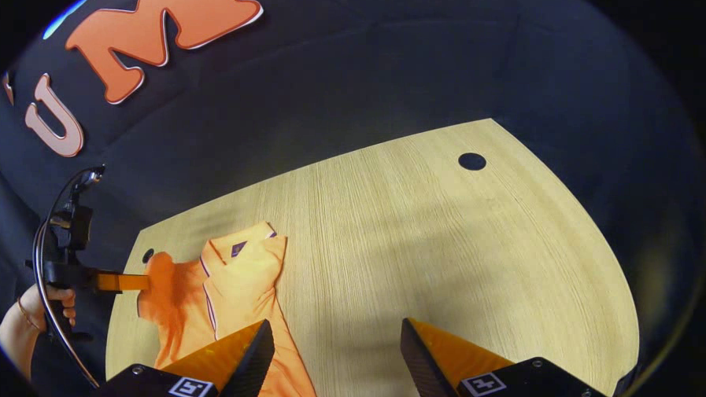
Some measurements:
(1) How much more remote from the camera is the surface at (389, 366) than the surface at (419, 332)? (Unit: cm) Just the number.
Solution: 10.8
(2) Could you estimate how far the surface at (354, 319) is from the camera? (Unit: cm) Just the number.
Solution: 28.4
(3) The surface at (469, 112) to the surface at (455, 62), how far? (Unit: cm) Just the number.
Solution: 15.6
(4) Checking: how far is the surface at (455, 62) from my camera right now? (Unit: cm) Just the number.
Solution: 38.0
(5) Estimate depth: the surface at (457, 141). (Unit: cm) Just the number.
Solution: 49.7
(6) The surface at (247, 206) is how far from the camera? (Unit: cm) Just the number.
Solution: 54.2
